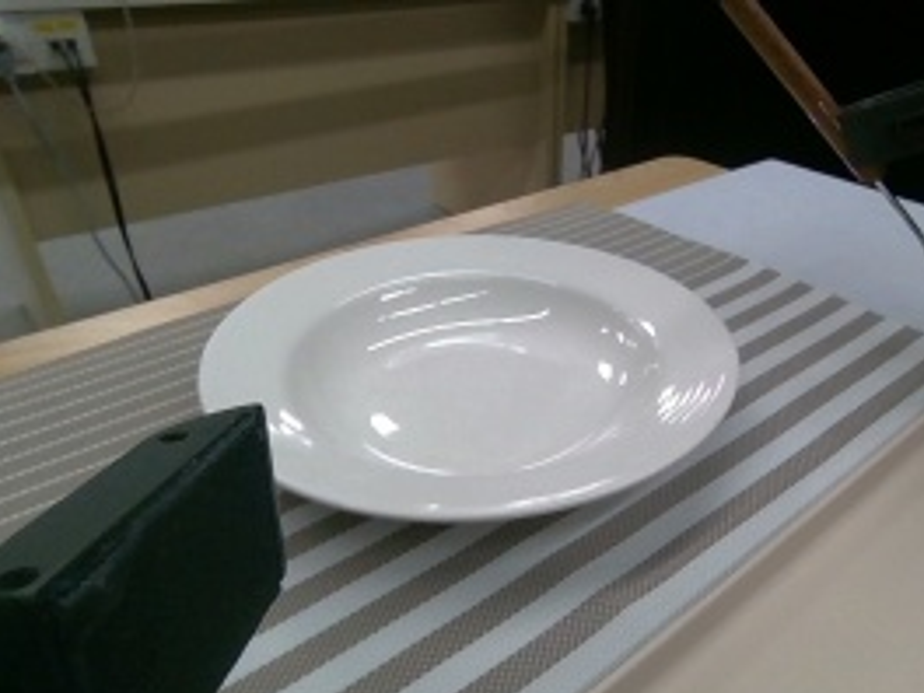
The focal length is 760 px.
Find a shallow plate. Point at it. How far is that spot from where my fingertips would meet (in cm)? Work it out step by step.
Where the fingertips would meet: pixel (638, 433), depth ≈ 11.2 cm
Shallow plate: pixel (484, 376), depth ≈ 34.8 cm
Forward = object depth − fingertip depth = 34.8 − 11.2 = 23.6 cm
Right of the fingertips ≈ -4.9 cm
Down from the fingertips ≈ -2.2 cm
Total distance = √(forward² + right² + down²) = √(23.6² + (-4.9)² + (-2.2)²) = 24.2 cm
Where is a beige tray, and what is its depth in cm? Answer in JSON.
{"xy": [876, 691], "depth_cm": 22.2}
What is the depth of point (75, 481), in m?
0.29
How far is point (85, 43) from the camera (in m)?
1.23
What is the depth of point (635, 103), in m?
1.59
